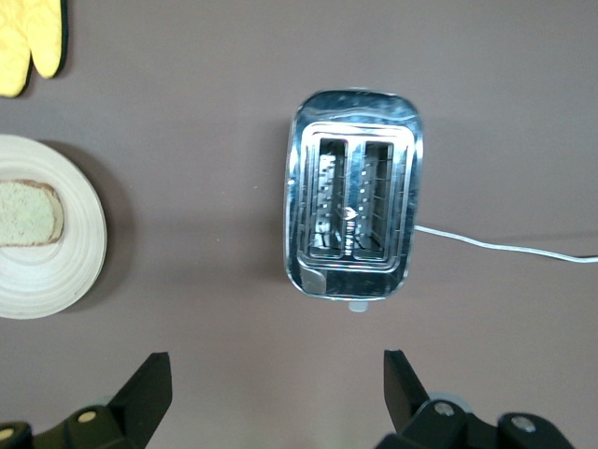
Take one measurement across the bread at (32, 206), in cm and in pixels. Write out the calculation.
True size: about 10.9 cm
Opposite edges: (32, 181), (32, 245)
Apparent size = 245 - 181 = 64 px
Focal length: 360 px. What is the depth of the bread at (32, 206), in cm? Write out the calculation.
Depth = focal length * true size / apparent size = 360 * 10.9 / 64 = 61.3 cm
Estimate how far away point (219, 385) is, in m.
0.657
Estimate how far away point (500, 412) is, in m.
0.651
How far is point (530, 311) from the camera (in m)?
0.618
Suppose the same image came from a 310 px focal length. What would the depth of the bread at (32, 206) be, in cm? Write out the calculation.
Depth = focal length * true size / apparent size = 310 * 10.9 / 64 = 52.8 cm
